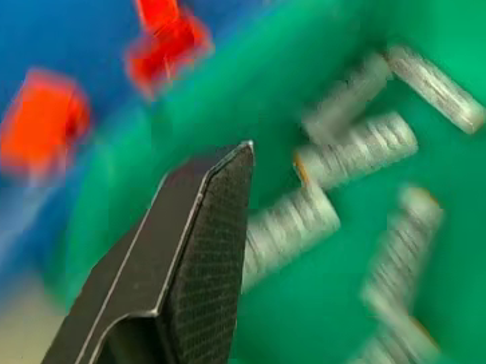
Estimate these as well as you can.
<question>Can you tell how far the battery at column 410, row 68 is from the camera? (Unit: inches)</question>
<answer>9.0 in</answer>
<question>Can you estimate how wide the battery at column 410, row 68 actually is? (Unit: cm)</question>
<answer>1.4 cm</answer>
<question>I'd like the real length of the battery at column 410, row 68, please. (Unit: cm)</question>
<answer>5.1 cm</answer>
